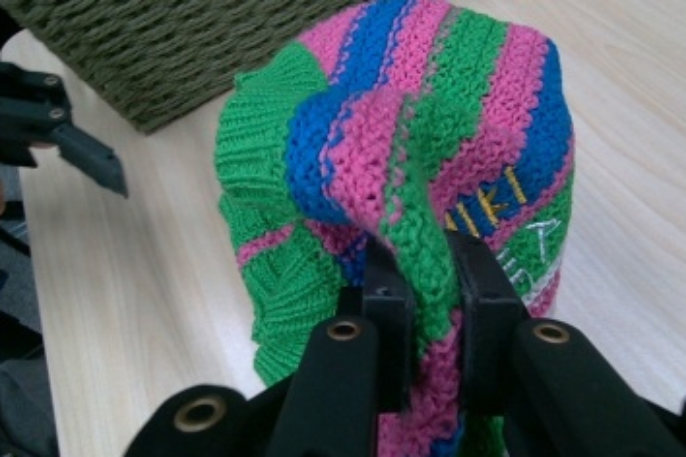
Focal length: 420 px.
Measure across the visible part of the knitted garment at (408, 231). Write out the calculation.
Actual size ≈ 10.7 cm
Edges: (231, 231), (564, 231)
Apparent size = 564 - 231 = 333 px
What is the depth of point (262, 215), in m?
0.13
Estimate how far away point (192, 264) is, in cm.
27.4
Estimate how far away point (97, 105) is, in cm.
36.2
